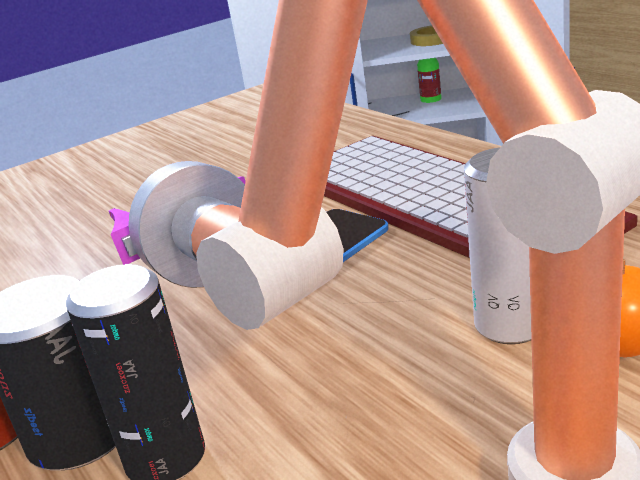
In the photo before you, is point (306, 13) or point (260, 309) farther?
point (260, 309)

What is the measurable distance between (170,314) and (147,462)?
0.209m

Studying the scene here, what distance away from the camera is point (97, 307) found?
0.419m

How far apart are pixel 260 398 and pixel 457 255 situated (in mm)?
233

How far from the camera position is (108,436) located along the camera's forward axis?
1.663ft

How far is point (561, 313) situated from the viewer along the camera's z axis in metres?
0.347

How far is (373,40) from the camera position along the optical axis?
2026mm

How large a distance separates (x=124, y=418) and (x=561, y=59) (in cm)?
30.9

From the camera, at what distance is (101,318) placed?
1.372 ft

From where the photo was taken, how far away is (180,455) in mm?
472

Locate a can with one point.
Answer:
(137, 371)

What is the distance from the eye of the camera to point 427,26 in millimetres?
1972

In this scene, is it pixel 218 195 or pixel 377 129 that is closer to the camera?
pixel 218 195

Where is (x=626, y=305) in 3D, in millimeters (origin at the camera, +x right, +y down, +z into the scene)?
(195, 42, 491)

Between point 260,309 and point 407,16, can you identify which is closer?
point 260,309

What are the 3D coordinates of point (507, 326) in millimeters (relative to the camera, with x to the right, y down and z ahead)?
(132, 61, 543)

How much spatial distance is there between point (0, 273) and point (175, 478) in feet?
1.318

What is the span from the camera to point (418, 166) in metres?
0.821
